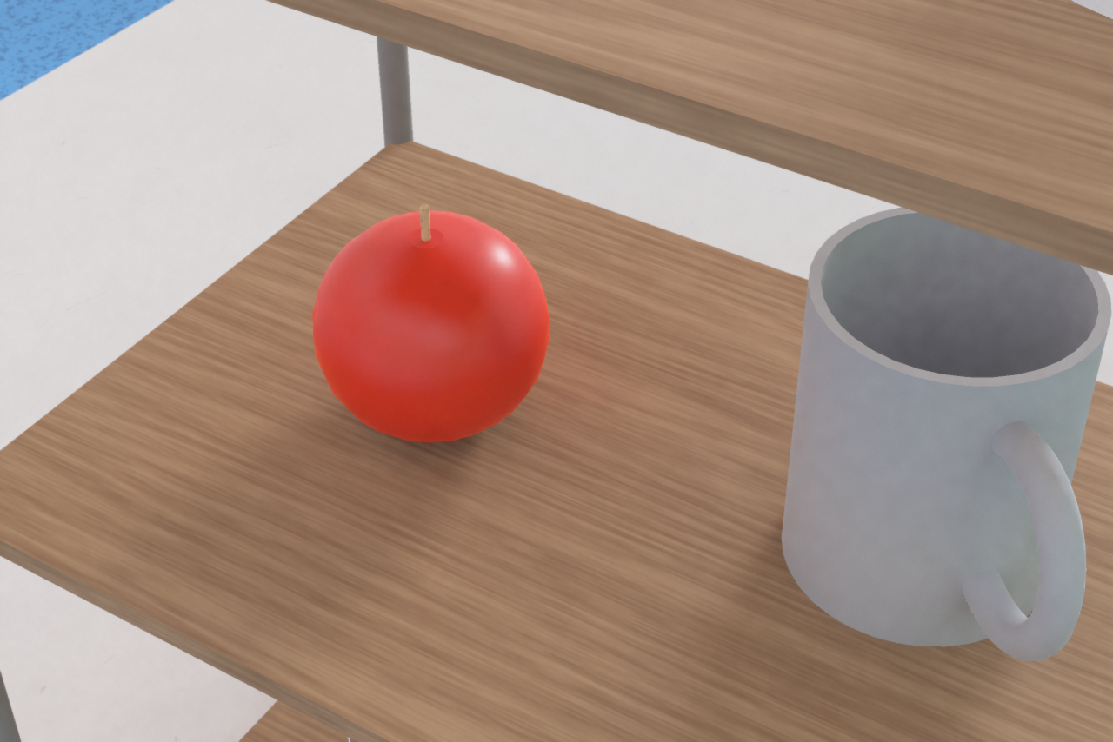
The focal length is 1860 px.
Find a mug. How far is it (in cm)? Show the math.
Position in the image: (938, 448)
Opposite edges: (794, 416), (1079, 446)
Apparent span = √((1079 − 794)² + (446 − 416)²) = 287 px
Actual span ≈ 6.8 cm
Distance from the camera = focal length × actual span / apparent span = 1860 × 6.8 / 287 = 44.1 cm
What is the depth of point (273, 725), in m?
0.701
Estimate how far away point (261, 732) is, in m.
0.698
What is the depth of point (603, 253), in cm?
59.3
